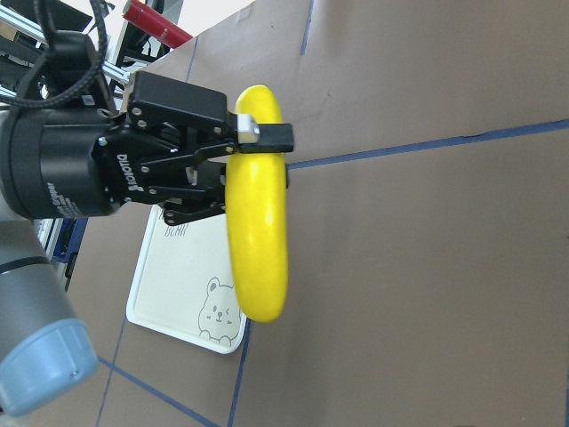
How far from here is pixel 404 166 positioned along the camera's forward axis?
497 millimetres

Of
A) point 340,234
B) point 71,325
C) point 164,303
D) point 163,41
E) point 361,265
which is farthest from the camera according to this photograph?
point 163,41

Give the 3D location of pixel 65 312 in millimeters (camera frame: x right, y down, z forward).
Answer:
(-190, 87, 354)

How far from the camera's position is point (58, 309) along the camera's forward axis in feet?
1.15

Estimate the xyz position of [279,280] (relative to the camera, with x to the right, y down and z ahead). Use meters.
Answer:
(-0.004, 0.045, 0.272)

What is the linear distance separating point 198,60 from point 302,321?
2.348 feet

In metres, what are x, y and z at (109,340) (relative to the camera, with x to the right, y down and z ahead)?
(-0.384, 0.280, 0.899)

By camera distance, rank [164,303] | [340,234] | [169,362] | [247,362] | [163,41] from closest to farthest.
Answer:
[340,234] → [247,362] → [169,362] → [164,303] → [163,41]

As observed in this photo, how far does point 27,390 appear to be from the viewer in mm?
323

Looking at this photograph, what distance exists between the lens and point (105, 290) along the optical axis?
0.99 metres

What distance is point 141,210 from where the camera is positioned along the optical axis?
0.97 metres

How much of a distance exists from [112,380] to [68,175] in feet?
2.37

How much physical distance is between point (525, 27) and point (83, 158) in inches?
17.91

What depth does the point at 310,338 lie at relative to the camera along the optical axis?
0.52m

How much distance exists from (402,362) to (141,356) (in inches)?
21.54

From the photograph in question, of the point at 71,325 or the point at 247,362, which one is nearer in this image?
the point at 71,325

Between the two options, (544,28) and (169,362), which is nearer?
(544,28)

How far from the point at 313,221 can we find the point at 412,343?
0.21m

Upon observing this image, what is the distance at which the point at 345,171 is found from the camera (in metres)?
0.56

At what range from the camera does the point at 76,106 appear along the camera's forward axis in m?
0.27

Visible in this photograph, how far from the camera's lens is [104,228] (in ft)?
3.62

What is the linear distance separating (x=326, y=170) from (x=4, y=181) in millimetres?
406

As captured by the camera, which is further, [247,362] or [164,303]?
[164,303]
